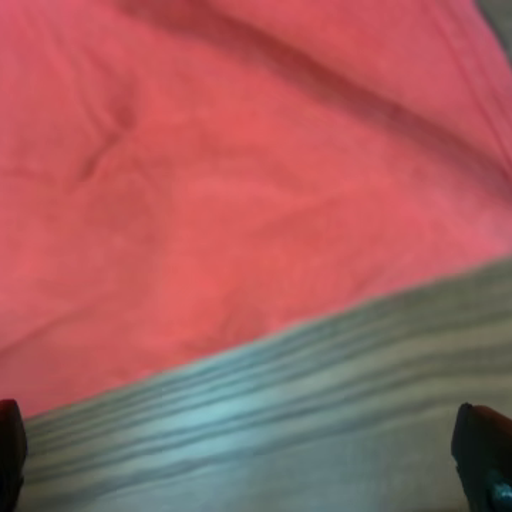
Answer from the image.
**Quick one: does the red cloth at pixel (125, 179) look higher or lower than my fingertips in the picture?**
higher

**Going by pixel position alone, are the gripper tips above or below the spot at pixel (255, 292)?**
below

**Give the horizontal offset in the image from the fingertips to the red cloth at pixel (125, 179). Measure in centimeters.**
6.2 centimeters to the left

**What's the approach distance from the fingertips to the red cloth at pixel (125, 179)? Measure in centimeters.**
15.1 centimeters

